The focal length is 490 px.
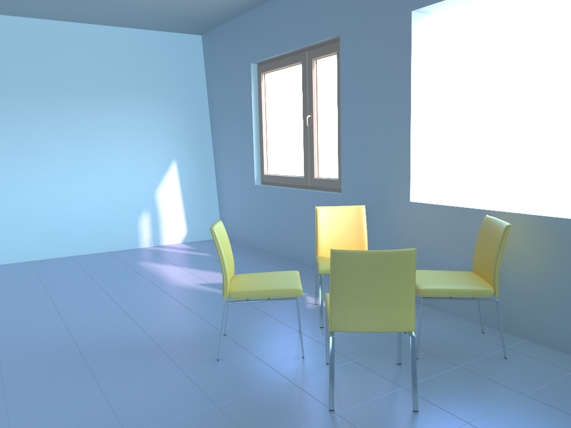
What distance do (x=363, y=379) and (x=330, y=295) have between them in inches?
22.5

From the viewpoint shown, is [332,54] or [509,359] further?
[332,54]

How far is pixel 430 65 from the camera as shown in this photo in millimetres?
3403

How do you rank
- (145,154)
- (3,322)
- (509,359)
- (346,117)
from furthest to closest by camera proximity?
(145,154), (346,117), (3,322), (509,359)

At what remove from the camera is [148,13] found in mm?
5051

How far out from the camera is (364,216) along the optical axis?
338cm

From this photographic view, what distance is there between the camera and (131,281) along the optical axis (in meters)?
4.24

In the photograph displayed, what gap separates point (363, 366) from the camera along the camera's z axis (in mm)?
2508

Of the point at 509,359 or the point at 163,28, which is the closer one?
the point at 509,359

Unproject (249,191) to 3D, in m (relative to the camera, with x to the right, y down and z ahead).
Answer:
(-0.39, -0.24, 5.43)

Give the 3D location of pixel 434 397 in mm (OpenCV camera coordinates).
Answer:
(659, 810, 2185)

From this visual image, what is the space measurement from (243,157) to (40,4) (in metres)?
2.43

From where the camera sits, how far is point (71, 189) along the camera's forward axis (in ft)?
17.3

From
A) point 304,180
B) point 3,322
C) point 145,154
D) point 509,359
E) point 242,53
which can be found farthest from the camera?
point 145,154

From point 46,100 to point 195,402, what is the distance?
416 cm

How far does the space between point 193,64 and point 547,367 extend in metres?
5.05

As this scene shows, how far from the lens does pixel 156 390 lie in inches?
90.8

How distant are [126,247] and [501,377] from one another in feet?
14.2

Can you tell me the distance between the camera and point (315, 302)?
3.49m

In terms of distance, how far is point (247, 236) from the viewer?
5.58m

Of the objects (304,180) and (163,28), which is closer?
(304,180)

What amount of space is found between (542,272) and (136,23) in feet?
15.7

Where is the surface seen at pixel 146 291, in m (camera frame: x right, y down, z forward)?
(-1.10, 0.62, 3.92)
